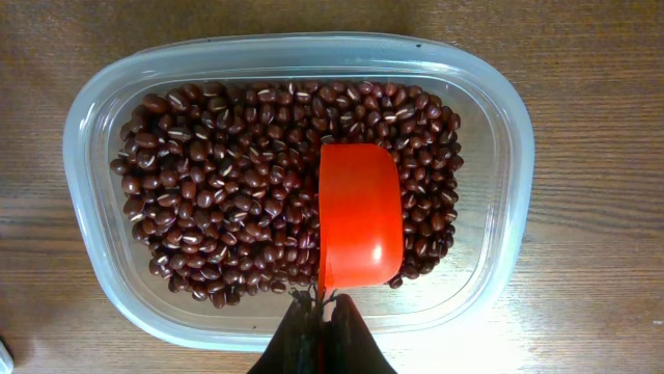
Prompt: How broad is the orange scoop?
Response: 2.8cm

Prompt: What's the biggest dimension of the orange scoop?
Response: 5.2cm

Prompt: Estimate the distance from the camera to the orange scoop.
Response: 11.9cm

